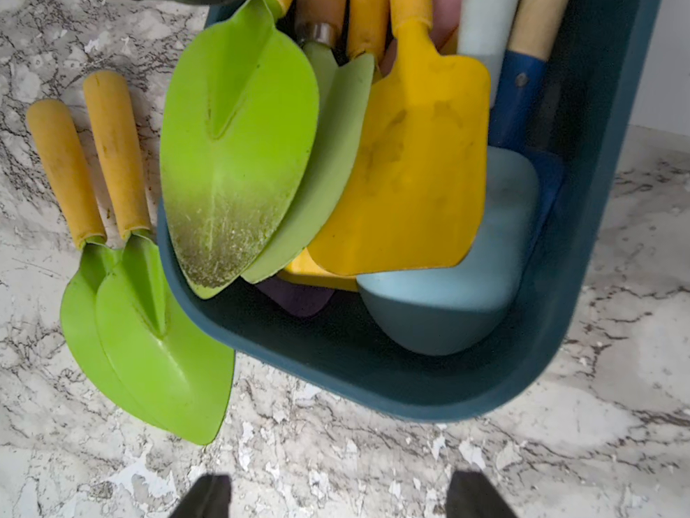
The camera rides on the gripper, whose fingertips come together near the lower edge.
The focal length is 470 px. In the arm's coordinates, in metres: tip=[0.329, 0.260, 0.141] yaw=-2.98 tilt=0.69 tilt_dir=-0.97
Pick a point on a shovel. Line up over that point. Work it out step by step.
Shovel: at (237, 141)
Going straight down, the gripper lands at: (421, 399)
Offset right in the image: about -0.047 m
Offset up in the image: about 0.090 m
Image right, in the arm's axes = (cos(yaw), sin(yaw)) = (cos(-2.98), sin(-2.98)) = (-0.987, -0.161)
Image up, in the arm's axes = (-sin(yaw), cos(yaw)) = (0.161, -0.987)
Move = offset right * image right + offset up * image up = -0.047 * (-0.987, -0.161) + 0.090 * (0.161, -0.987) = (0.061, -0.081) m
New position = tip + move = (0.329, 0.260) + (0.061, -0.081) = (0.390, 0.179) m
Distance to move = sqrt(0.061^2 + (-0.081)^2) = 0.101 m
Lined up before the move (within 0.02 m)? 0.101 >= 0.02, so no
